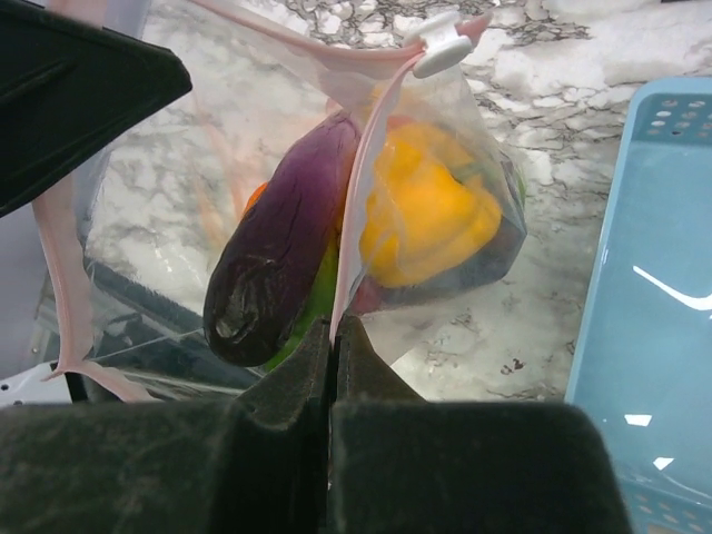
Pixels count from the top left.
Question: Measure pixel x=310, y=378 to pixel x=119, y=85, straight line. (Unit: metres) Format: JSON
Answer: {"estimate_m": 0.116}

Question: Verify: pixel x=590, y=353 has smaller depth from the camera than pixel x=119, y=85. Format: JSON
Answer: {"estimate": false}

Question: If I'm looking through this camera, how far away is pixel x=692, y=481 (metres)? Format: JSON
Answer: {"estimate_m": 0.322}

